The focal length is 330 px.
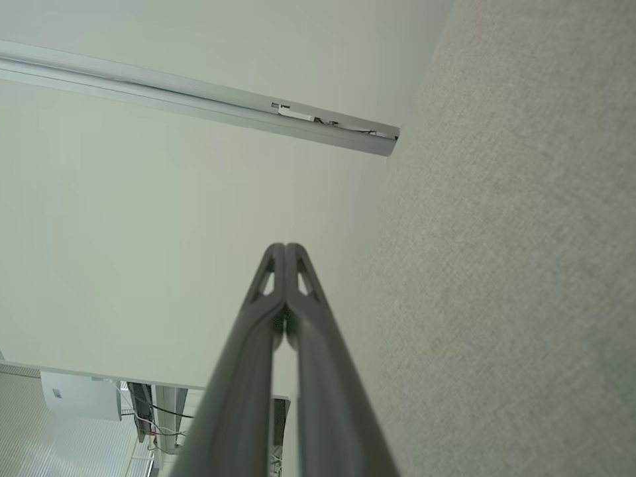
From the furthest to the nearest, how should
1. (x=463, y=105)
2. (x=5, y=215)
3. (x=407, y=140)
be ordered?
(x=5, y=215), (x=407, y=140), (x=463, y=105)

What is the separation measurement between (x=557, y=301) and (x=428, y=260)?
0.108 meters

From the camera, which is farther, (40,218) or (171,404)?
(171,404)

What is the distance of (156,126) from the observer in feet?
2.061

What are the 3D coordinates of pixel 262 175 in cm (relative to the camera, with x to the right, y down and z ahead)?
(-12.2, -14.0, 70.7)

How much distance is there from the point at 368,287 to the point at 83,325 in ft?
3.242

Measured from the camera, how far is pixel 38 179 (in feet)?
2.177

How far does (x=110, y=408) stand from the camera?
1.435m

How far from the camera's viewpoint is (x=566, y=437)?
0.139 meters

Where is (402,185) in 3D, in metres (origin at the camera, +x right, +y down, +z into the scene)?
(0.084, -0.054, 0.333)

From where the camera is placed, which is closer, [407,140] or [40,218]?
[407,140]

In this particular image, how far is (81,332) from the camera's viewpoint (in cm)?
94.9

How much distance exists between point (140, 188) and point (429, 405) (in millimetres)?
707

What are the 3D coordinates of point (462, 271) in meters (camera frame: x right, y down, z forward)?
(0.092, 0.021, 0.216)

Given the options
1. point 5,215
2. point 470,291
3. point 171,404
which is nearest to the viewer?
point 470,291

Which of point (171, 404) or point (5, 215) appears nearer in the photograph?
point (5, 215)

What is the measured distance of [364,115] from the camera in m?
0.649

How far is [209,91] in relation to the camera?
0.600 metres

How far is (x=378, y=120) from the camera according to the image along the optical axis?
656 millimetres

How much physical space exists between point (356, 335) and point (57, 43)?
71.2 centimetres

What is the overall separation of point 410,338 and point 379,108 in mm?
506

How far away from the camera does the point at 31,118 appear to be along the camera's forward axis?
59.3 cm

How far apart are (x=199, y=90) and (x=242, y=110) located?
0.289 ft
